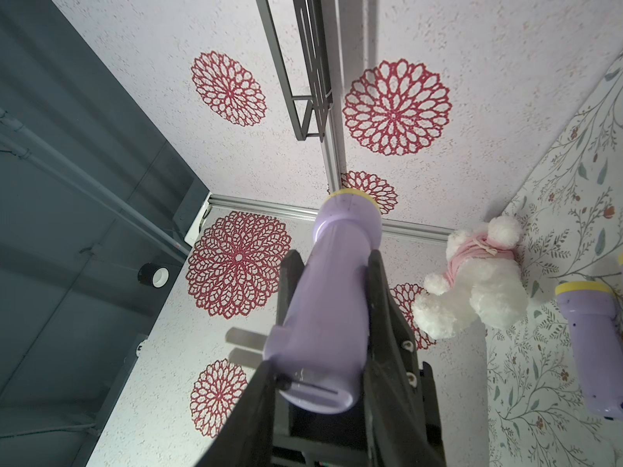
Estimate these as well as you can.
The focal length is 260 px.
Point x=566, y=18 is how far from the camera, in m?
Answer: 0.327 m
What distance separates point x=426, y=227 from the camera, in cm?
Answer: 79.3 cm
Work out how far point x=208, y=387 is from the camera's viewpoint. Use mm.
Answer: 744 mm
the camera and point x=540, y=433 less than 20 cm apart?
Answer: No
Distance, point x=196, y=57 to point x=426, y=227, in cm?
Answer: 71.7 cm
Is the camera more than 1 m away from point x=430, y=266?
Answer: No
